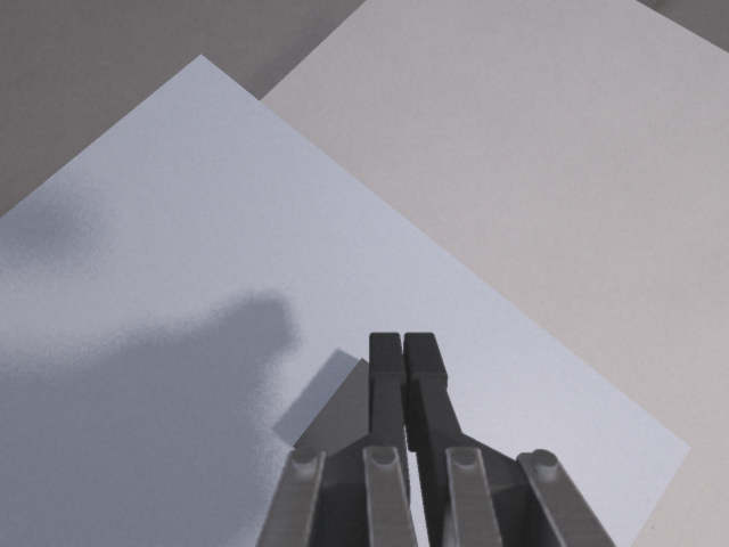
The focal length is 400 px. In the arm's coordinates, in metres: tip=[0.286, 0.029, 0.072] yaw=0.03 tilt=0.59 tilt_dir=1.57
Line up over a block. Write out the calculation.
Block: pixel (341, 415)
Going straight down, the gripper lands at: (382, 375)
Error right in the image ~ -0.024 m
Error up in the image ~ -0.021 m
Image right, in the arm's axes = (cos(yaw), sin(yaw)) = (cos(0.03), sin(0.03)) = (1.000, 0.030)
Image up, in the arm's axes = (-sin(yaw), cos(yaw)) = (-0.030, 1.000)
Move = error right * image right + error up * image up = -0.024 * (1.000, 0.030) + (-0.021) * (-0.030, 1.000) = (-0.023, -0.022) m
New position = tip + move = (0.286, 0.029) + (-0.023, -0.022) = (0.263, 0.007) m
Length of the move = sqrt((-0.023)**2 + (-0.022)**2) = 0.032 m
Lined up already (within 0.02 m)? 0.032 >= 0.02, so no
